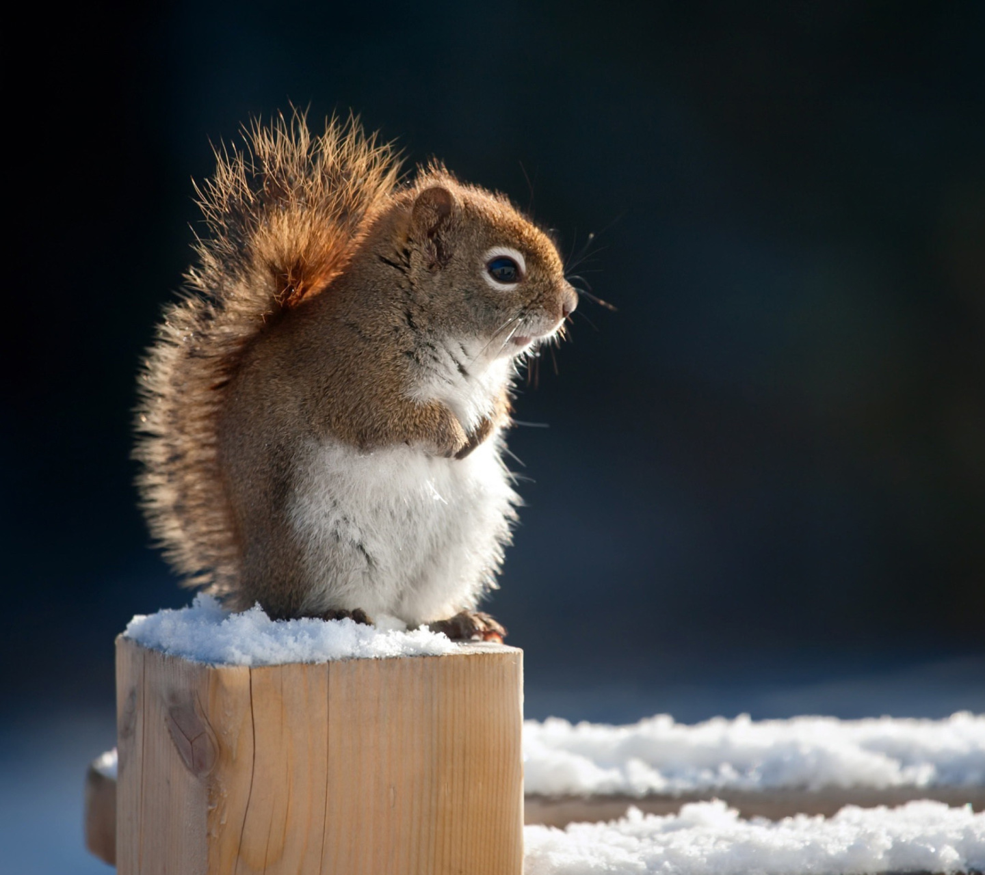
What's the depth of the squirrel located at (343,384) in this frame? Answer in cm. Answer in JSON.
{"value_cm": 43.2}

Quick check: width of the squirrel located at (343,384)? Answer in cm. Answer in JSON.
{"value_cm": 10.0}

